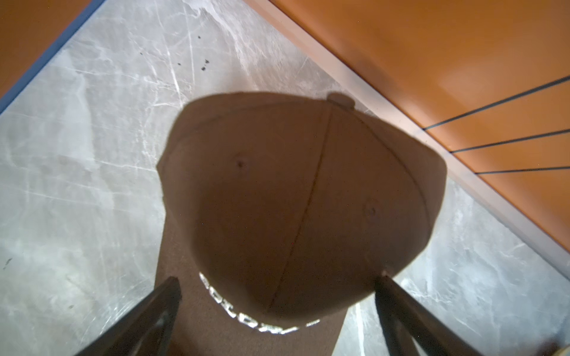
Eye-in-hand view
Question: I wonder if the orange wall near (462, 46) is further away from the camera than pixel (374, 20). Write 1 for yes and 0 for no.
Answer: 0

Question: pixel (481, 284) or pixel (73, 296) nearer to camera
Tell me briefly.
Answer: Going with pixel (73, 296).

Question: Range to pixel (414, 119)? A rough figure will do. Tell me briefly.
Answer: 21 cm or so.

